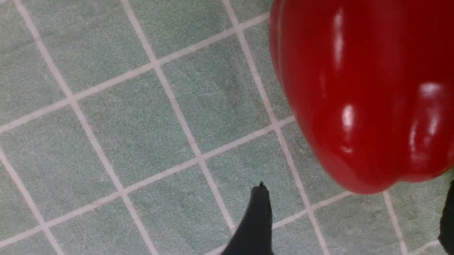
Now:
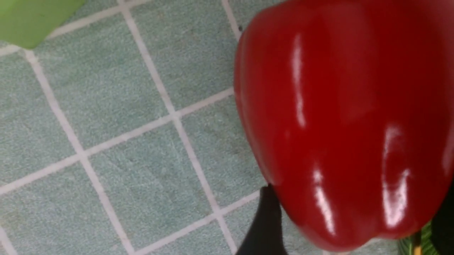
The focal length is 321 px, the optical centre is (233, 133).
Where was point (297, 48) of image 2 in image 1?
out of view
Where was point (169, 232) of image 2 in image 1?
[231, 139]
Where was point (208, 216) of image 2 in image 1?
[267, 127]
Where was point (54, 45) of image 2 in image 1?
out of view
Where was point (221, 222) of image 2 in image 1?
[278, 134]
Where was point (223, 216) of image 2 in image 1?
[281, 128]
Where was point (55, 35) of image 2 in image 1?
out of view
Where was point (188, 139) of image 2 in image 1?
[250, 52]
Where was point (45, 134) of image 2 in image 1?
[125, 42]
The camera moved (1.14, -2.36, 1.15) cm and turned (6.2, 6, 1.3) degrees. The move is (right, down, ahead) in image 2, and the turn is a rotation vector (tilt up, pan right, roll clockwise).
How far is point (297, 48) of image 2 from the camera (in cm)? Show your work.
Same point in image 1: out of view, so can't triangulate
Depth ≈ 8.8 cm
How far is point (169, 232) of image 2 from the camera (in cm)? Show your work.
Same point in image 1: (231, 139)
Lens distortion: small
Without the rotation = (231, 139) rotated by (-6.2, -6, -1.3) degrees = (198, 175)
Parallax in y = 175 - 232 = -57 px
Pixels from centre = 175 - 133 = 42 px
Depth = (focal length × move down - pixels from centre × move ahead) / parallax = (321 × (-2.36) - 42 × 1.15) / (-57) = (-757.56 - 48.3) / (-57) = -805.86 / (-57) = 14.1 cm
